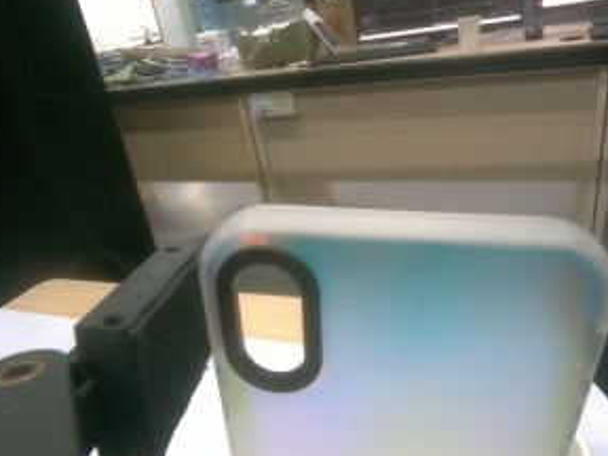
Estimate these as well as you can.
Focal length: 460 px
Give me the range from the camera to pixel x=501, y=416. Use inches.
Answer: Roughly 3.0 in from the viewpoint.
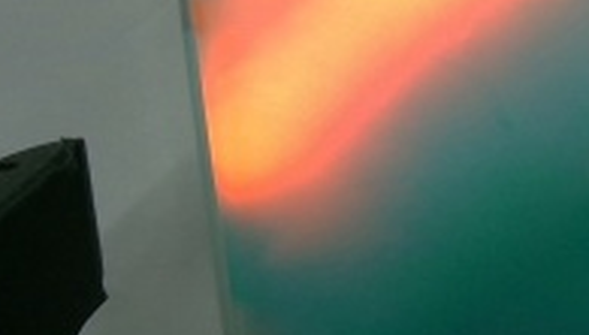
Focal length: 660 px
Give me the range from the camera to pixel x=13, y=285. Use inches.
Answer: Roughly 3.0 in from the viewpoint.
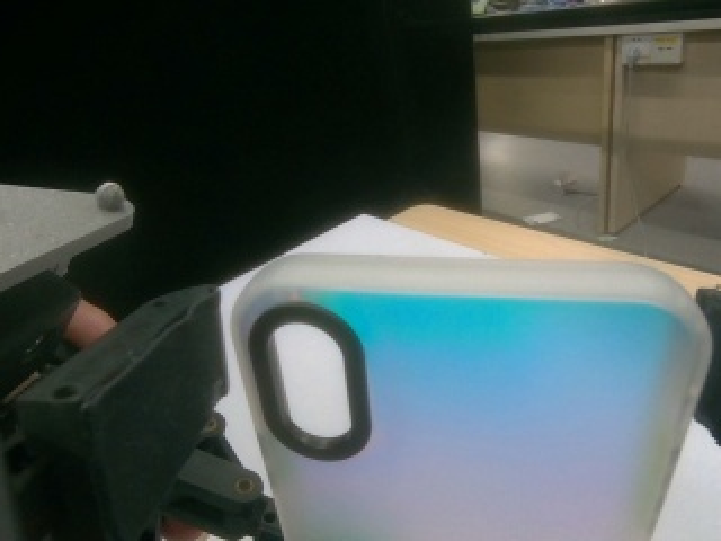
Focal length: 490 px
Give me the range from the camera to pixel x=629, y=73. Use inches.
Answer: Roughly 55.2 in from the viewpoint.
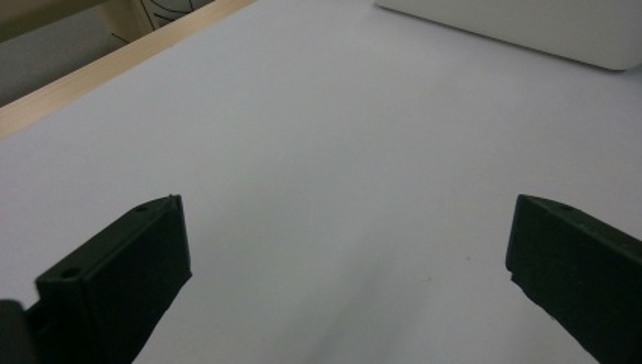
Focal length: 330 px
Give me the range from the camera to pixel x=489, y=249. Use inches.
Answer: Roughly 7.5 in from the viewpoint.
